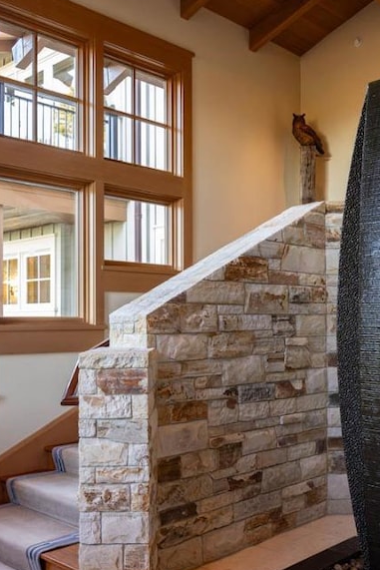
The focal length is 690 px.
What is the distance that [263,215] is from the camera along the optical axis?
6496 millimetres

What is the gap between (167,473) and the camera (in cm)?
327

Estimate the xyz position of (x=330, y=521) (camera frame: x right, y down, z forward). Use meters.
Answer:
(0.81, 1.35, 4.03)

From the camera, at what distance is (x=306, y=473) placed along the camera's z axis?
4.01 metres

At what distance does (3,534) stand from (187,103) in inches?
142

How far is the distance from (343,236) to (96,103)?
8.71 ft

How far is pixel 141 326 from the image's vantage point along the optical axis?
311cm

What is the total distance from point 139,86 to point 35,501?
323cm

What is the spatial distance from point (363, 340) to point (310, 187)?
12.8 ft

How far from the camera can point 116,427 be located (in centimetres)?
283

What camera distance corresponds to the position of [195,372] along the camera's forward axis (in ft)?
11.1

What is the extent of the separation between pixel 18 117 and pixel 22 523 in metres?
2.55

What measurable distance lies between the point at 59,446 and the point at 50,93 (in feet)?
7.93

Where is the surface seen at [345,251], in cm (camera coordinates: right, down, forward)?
(71, -15, 309)

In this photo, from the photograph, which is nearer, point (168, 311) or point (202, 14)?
point (168, 311)

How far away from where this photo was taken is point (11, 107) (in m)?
4.62

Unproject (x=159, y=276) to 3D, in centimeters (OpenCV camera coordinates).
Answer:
(-24, -8, 551)

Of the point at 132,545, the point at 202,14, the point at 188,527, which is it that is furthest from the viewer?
the point at 202,14

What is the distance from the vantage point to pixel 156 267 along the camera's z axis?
5502 mm

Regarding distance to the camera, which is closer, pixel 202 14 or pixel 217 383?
pixel 217 383

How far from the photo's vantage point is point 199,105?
5.91m

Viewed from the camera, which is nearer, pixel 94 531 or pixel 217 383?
pixel 94 531

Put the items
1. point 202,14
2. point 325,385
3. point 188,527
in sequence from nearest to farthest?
point 188,527, point 325,385, point 202,14
